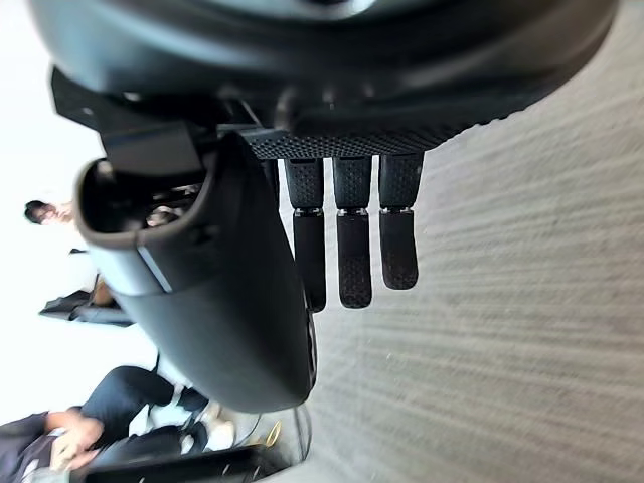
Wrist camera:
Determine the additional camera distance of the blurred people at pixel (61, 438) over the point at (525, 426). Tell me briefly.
62.5 cm.
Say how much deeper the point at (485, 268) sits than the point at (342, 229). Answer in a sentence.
It's 45.8 cm deeper.
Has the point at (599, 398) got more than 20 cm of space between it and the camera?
yes
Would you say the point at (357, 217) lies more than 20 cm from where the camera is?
no
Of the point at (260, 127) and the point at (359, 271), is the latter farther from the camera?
yes
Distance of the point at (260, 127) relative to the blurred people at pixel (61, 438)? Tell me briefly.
Estimated: 163.1 cm.
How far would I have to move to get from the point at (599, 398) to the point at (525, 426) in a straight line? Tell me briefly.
roughly 12.1 cm
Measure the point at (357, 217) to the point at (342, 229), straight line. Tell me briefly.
Around 0.9 cm, point to point.
